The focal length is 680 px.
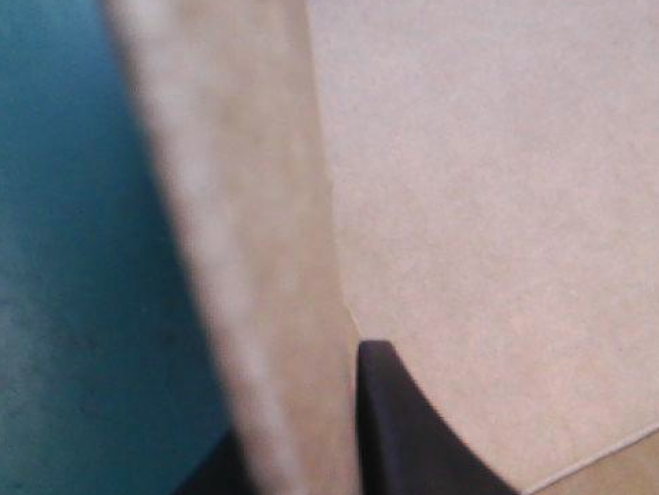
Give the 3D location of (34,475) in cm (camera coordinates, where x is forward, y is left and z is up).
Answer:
(16.7, 7.0, -5.4)

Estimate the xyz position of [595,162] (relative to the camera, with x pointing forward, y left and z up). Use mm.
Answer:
(183, -72, 23)

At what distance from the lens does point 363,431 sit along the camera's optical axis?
0.327 feet

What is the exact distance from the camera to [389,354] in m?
0.11

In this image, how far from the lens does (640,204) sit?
18.8 cm

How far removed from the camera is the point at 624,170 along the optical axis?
0.605 ft

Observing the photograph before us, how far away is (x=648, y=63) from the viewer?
0.17 m

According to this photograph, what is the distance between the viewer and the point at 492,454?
0.622ft

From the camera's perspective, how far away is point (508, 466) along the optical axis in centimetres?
19.2

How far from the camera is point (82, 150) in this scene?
160mm

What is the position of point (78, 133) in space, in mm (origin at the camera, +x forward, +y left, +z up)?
(159, 59, 27)

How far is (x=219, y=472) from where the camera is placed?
79 mm
